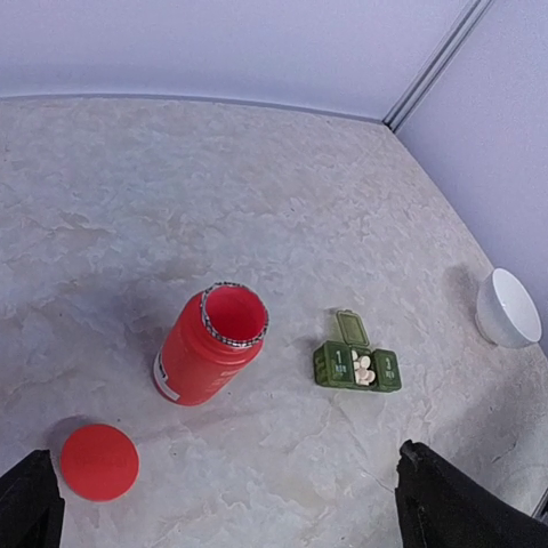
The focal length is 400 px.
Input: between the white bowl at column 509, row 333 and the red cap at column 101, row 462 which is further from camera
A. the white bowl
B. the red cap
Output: A
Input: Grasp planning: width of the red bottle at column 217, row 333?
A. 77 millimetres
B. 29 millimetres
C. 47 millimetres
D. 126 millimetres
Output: C
